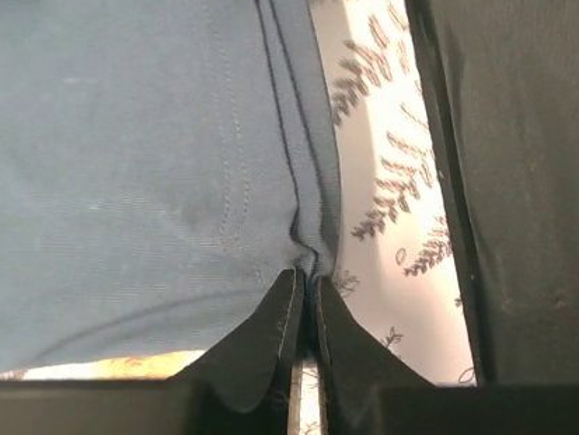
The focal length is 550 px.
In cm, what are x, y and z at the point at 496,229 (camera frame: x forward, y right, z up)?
(16.3, 6.3, -0.4)

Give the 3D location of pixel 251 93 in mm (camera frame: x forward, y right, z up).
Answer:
(178, -12, 40)

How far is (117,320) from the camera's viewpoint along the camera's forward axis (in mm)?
194

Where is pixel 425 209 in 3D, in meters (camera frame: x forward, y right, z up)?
(0.167, 0.042, 0.002)

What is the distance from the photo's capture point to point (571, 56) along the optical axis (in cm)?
15.3

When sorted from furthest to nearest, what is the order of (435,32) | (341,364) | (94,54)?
(94,54)
(435,32)
(341,364)

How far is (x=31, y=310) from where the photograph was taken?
0.659ft

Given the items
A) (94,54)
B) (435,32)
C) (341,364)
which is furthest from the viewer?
(94,54)

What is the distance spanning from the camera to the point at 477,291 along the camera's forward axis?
0.166m

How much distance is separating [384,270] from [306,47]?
2.90 inches

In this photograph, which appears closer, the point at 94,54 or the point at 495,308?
the point at 495,308

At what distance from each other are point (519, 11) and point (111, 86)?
5.19 inches

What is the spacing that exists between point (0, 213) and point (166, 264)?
0.216ft

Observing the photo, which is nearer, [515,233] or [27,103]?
[515,233]

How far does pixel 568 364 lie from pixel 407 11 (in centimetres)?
11.7

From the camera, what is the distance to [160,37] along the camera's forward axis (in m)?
0.184

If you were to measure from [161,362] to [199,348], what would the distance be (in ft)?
0.051

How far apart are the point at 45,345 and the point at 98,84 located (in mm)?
96

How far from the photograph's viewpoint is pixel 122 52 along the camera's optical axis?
187 mm

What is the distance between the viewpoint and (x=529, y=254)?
6.36 inches

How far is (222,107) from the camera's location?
0.181 m

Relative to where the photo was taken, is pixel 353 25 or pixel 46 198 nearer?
pixel 353 25

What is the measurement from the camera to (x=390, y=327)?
17.3cm
